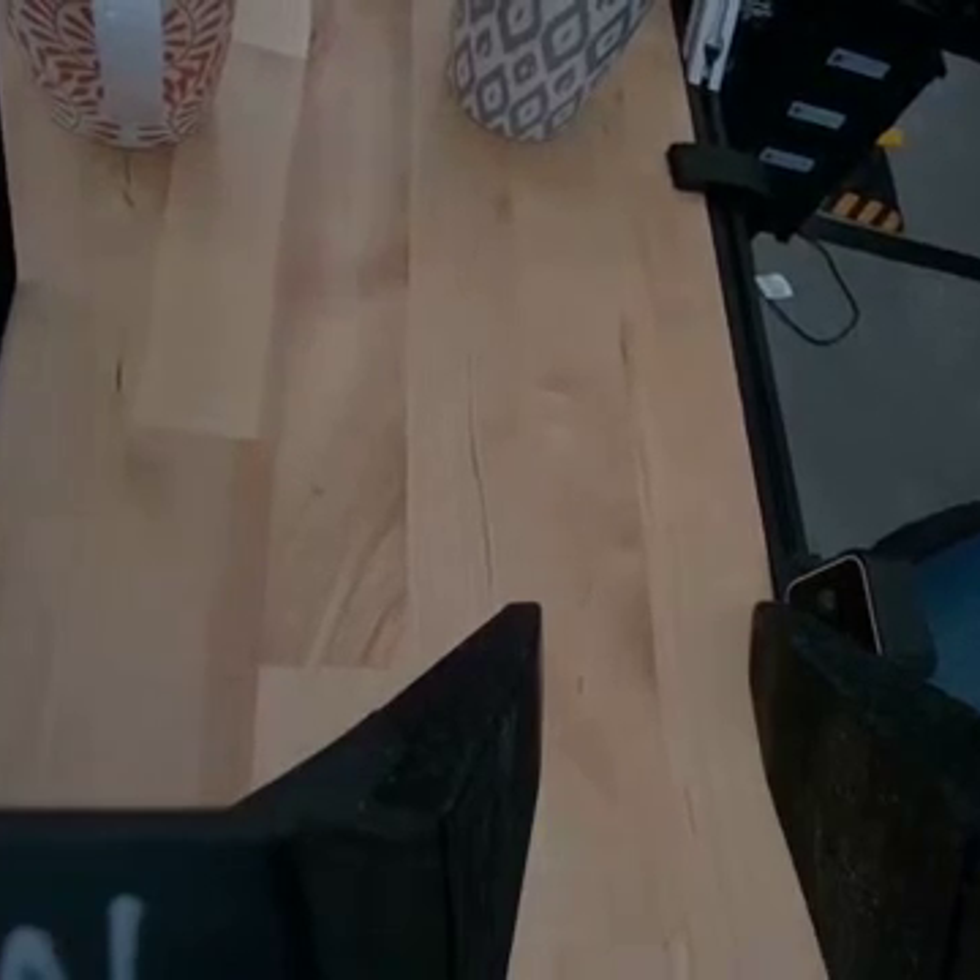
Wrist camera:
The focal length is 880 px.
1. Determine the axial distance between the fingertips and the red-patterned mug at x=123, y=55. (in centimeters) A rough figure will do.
approx. 23 cm
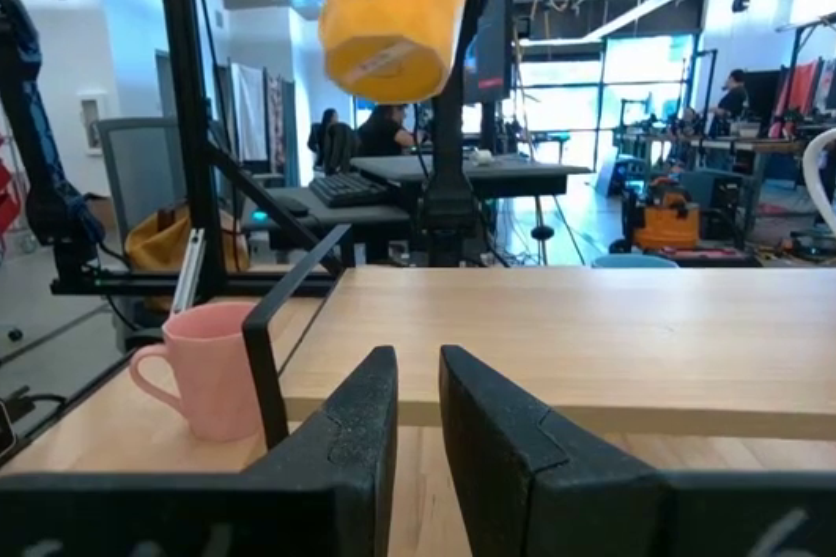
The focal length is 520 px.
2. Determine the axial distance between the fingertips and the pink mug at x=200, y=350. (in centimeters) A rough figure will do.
approx. 26 cm
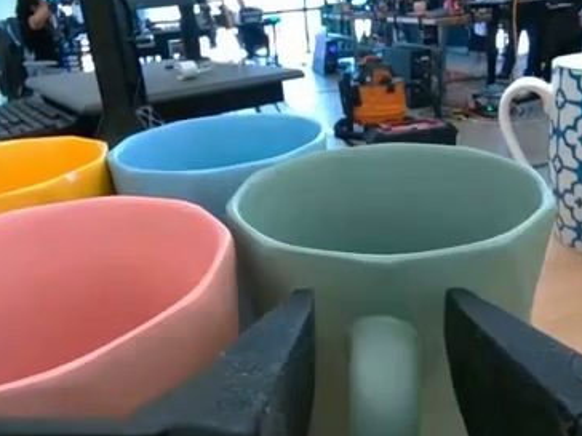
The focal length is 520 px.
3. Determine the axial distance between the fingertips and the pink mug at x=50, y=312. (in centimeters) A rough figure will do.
approx. 4 cm
